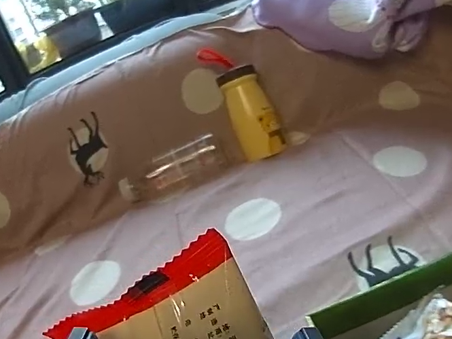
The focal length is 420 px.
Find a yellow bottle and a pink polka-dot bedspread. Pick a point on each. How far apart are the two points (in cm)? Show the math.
Yellow bottle: pixel (255, 119), depth: about 58.3 cm
Pink polka-dot bedspread: pixel (428, 147), depth: about 47.5 cm
Gap across the image: about 22.1 cm
Depth gap = 58.3 - 47.5 = 10.8 cm
Distance = sqrt(gap across the image^2 + depth gap^2) = sqrt(22.1^2 + 10.8^2) = 24.6 cm
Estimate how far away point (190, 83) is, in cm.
62.0
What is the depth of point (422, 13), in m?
0.513
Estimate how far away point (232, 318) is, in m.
0.111
